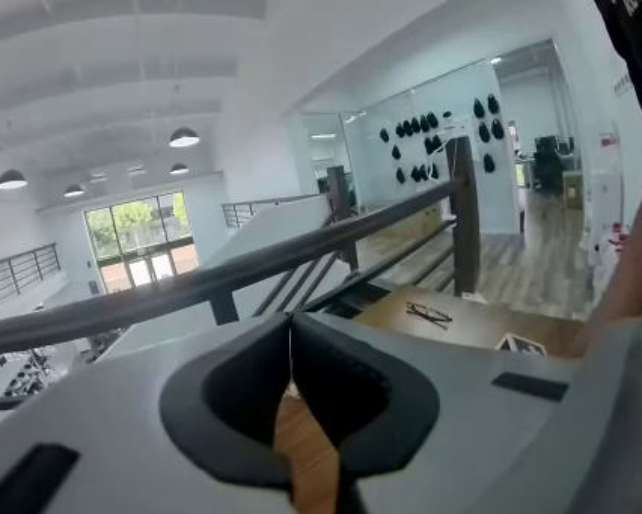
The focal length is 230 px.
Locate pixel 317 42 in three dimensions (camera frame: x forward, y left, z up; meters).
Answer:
(1.687, -0.044, 2.152)

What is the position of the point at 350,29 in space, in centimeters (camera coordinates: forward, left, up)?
(139.0, -35.0, 195.1)

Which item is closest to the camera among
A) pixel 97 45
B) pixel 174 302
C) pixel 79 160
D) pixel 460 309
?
pixel 174 302

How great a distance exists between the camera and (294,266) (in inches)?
26.14

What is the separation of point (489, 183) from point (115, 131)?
724.2 centimetres

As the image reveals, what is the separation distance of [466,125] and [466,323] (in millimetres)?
3164

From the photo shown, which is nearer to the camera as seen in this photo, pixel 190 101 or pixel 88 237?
pixel 190 101

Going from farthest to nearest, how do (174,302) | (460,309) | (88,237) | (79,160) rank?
(88,237) → (79,160) → (460,309) → (174,302)

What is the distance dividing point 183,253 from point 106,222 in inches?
88.82

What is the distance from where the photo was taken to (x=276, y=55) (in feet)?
7.097

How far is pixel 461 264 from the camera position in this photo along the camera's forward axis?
58.05 inches

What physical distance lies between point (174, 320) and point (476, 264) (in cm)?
243.3

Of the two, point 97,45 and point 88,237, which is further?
point 88,237

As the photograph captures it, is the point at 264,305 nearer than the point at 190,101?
Yes

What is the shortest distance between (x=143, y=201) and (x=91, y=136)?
210.2cm

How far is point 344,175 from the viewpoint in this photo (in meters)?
2.417

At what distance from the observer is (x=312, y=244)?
68.5cm

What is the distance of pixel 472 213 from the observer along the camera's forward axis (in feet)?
4.713

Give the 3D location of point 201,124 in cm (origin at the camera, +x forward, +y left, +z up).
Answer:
(449.3, 295.6, 322.9)

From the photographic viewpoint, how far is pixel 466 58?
194.3 cm

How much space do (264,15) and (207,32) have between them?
897mm

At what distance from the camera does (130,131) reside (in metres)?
3.585

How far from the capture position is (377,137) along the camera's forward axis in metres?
3.677
